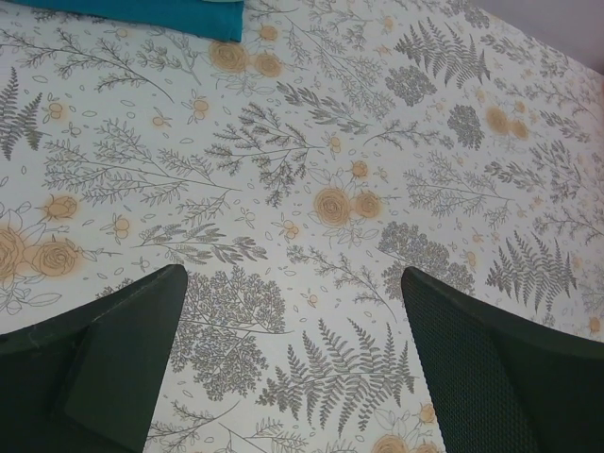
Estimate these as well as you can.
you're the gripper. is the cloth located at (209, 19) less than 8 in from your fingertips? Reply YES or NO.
NO
